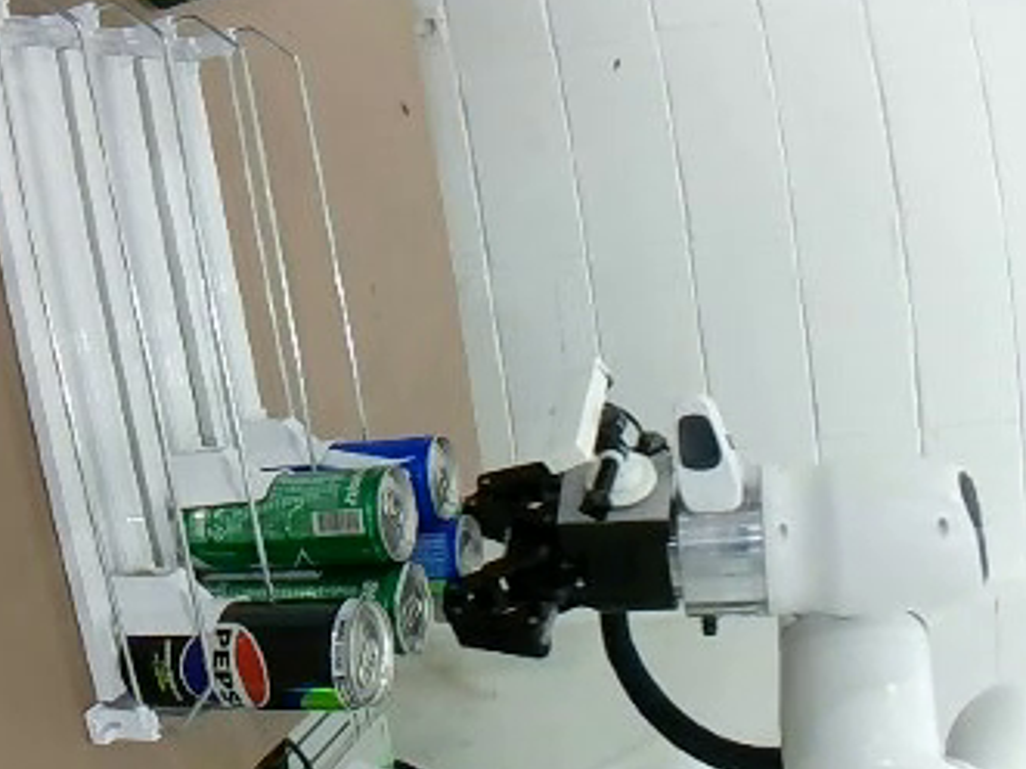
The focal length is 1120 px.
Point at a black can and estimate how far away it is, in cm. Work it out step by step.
Pixel: (283, 655)
Endpoints: (128, 652), (395, 652)
Size in pixels = 395 − 128 = 267 px
Real size ≈ 13.8 cm
Depth = focal length × real size / size in pixels = 1120 × 13.8 / 267 = 57.9 cm
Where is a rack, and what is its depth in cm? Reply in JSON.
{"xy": [150, 423], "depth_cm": 62.0}
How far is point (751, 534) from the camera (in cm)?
59.0
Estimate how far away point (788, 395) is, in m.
1.860
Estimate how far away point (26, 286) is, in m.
0.526
